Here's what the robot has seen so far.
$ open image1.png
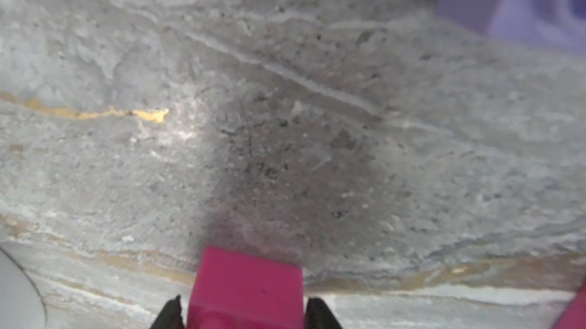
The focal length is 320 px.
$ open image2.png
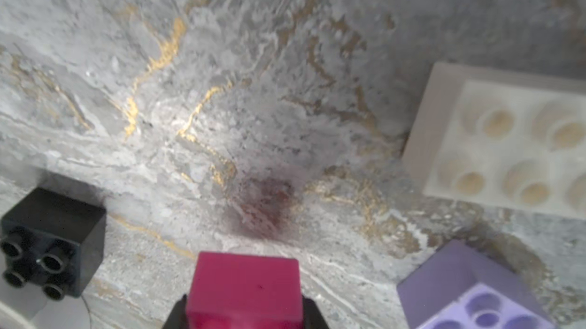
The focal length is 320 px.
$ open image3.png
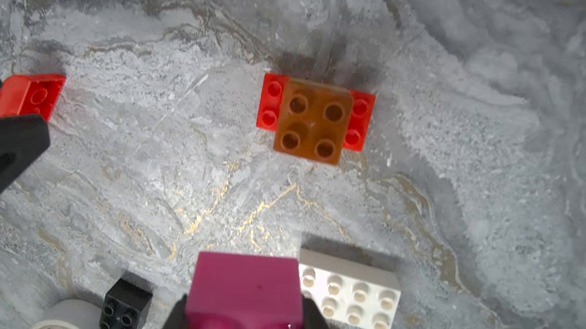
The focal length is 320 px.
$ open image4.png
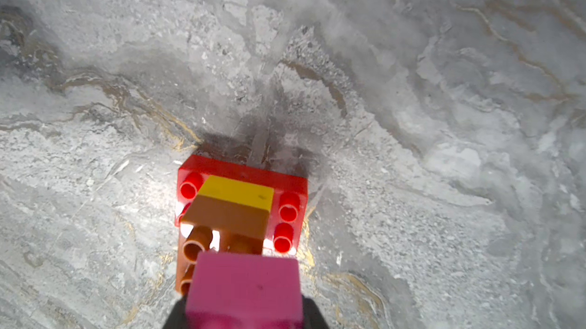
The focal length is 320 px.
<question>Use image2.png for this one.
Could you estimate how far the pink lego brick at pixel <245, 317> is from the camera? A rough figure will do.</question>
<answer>3 inches.</answer>
